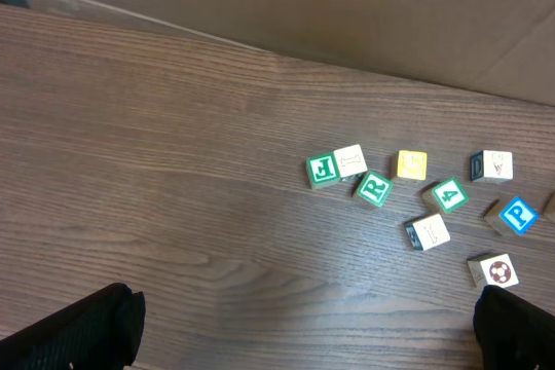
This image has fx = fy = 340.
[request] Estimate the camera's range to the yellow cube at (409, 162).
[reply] 356 mm.
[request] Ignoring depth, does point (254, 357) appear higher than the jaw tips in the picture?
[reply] No.
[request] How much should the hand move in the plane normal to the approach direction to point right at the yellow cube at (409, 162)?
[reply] Right: 120 mm, down: 63 mm.
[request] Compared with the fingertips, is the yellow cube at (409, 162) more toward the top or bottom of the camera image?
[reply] Top.
